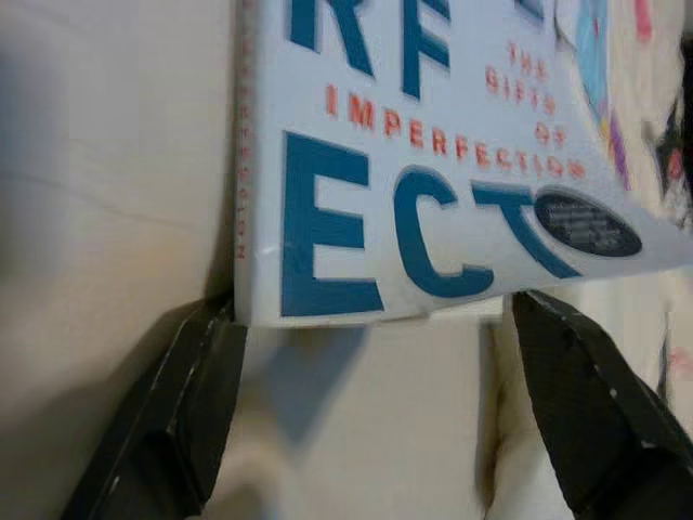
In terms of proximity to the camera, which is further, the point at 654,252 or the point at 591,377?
the point at 654,252

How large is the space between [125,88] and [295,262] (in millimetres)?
45

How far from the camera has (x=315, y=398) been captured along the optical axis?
0.395 ft

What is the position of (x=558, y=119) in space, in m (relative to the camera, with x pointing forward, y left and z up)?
(0.183, -0.087, 0.060)

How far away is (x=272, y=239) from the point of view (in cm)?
8.6

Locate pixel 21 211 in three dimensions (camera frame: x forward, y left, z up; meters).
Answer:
(0.072, 0.054, 0.008)

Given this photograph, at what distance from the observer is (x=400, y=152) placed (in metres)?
0.111

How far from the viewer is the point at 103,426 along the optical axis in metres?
0.078

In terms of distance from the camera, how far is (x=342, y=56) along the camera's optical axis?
103 millimetres

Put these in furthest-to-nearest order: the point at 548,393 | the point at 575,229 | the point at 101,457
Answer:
the point at 575,229 → the point at 548,393 → the point at 101,457

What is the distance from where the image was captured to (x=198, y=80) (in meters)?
0.088

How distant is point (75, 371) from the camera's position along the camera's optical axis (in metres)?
0.076

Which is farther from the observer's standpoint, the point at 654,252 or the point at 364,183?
the point at 654,252

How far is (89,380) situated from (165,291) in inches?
0.78

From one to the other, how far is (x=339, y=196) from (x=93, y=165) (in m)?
0.047

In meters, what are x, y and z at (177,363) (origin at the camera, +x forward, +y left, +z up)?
(0.072, 0.028, -0.017)

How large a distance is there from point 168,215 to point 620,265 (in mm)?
130

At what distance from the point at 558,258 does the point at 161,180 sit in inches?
4.28

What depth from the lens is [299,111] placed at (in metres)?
0.093

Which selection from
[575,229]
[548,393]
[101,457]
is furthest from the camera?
[575,229]

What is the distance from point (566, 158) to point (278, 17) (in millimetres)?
127

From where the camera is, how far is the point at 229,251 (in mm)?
92

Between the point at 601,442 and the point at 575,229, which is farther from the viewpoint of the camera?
the point at 575,229
